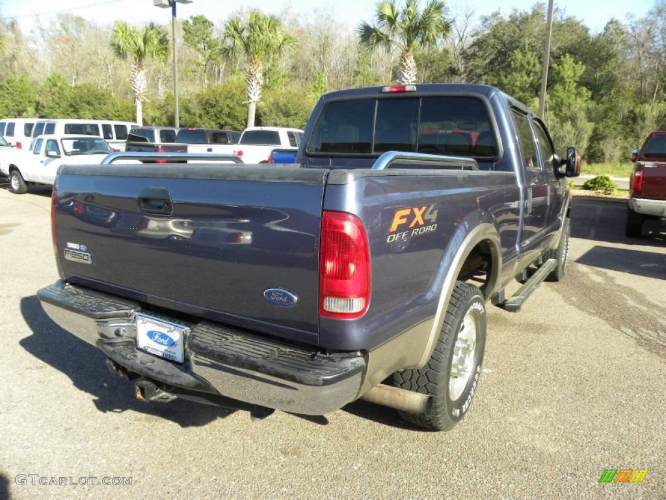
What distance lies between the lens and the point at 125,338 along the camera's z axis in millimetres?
2785

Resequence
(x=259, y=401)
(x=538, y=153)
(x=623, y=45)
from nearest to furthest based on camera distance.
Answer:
(x=259, y=401)
(x=538, y=153)
(x=623, y=45)

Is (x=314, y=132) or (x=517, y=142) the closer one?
(x=517, y=142)

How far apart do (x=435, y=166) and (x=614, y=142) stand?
27.6 metres

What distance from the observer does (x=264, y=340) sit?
2396 millimetres

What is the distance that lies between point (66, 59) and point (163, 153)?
7022 centimetres

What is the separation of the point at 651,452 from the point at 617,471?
332mm

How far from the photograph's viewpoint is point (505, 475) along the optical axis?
2703 mm

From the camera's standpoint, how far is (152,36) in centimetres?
2797

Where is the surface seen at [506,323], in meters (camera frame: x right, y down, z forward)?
(1.68, 0.71, 5.06)

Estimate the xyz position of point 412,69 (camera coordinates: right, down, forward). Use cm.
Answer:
(314, -715, 2072)

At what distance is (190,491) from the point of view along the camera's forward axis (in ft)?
8.39

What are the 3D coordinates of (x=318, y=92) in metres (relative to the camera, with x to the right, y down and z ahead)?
(-1.00, -10.68, 35.44)

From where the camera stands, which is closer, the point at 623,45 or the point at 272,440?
the point at 272,440

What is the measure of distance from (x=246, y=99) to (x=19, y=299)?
86.5 feet

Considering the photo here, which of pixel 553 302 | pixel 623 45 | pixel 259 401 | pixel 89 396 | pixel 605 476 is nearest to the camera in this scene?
pixel 259 401

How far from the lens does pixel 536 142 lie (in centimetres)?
479

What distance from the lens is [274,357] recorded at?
2.24 meters

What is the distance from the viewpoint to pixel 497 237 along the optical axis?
3.38 meters

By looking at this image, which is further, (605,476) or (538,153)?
(538,153)

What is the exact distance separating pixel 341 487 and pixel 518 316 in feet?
10.9

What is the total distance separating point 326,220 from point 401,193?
435mm

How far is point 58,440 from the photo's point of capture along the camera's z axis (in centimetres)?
297
